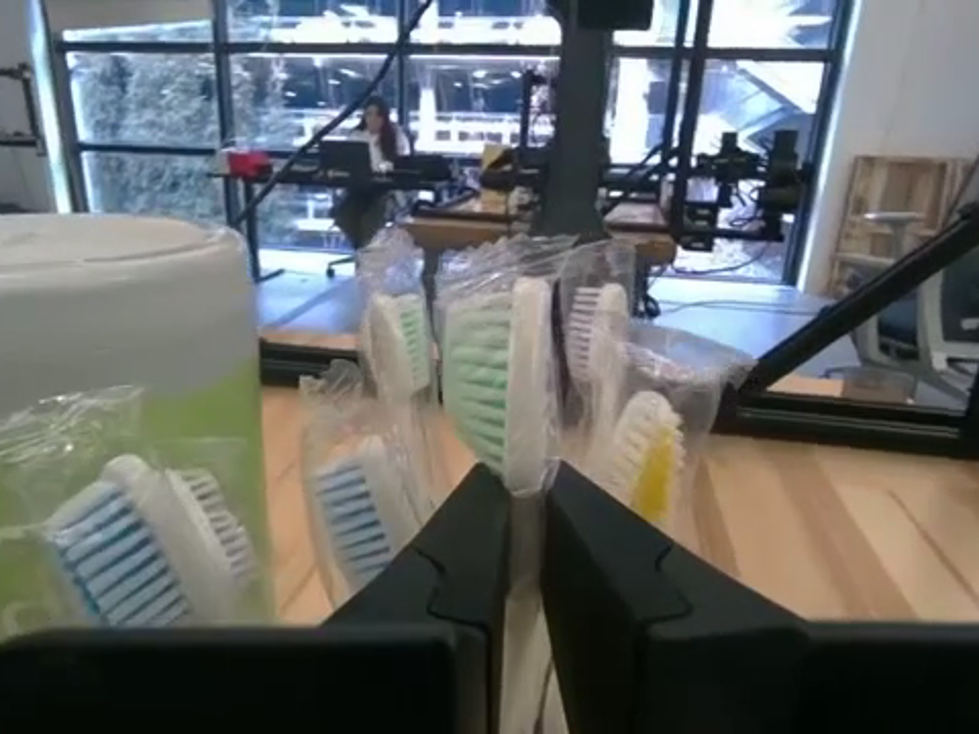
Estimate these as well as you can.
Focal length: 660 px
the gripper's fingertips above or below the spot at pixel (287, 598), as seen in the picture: above
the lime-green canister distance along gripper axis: 3 centimetres
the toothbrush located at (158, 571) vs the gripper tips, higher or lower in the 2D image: lower
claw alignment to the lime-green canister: left 9 centimetres, up 2 centimetres
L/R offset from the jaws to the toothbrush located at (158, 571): left 7 centimetres
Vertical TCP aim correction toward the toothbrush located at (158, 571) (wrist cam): down
